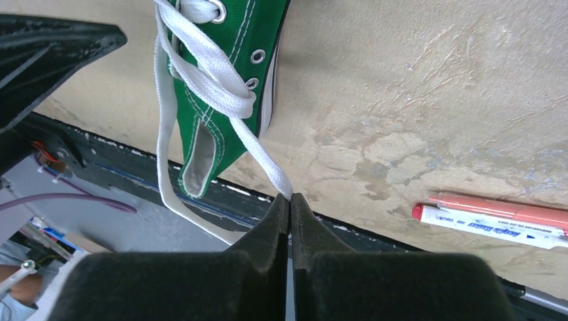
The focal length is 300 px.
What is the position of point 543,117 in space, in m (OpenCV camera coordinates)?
(0.138, -0.023, 0.154)

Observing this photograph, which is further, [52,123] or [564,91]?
[52,123]

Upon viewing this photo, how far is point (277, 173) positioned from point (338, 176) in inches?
5.15

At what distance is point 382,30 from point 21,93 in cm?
18.2

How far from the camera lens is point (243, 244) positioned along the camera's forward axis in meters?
0.084

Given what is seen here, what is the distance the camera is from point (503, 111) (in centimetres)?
16.0

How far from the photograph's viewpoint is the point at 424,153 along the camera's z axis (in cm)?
20.1

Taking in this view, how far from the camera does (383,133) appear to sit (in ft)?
0.664

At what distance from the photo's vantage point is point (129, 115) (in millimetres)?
311

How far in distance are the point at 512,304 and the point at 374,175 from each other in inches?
7.71

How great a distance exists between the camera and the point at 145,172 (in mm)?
385

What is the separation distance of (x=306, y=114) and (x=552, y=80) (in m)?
0.137

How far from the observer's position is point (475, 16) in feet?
0.443

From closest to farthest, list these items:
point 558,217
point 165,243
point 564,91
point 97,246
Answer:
point 564,91, point 558,217, point 165,243, point 97,246

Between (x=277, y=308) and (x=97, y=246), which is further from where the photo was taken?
(x=97, y=246)

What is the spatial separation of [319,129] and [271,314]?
6.86 inches

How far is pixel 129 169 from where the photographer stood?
15.68 inches

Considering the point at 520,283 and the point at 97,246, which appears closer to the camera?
the point at 520,283

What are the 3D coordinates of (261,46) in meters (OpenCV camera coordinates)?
(-0.011, -0.054, 0.144)

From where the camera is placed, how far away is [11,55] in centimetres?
12.8

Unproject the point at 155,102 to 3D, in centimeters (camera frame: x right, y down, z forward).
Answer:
(-11.6, -5.3, 27.7)

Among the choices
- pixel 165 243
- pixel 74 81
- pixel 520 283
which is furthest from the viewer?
pixel 165 243

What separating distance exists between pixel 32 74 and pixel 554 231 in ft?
1.033
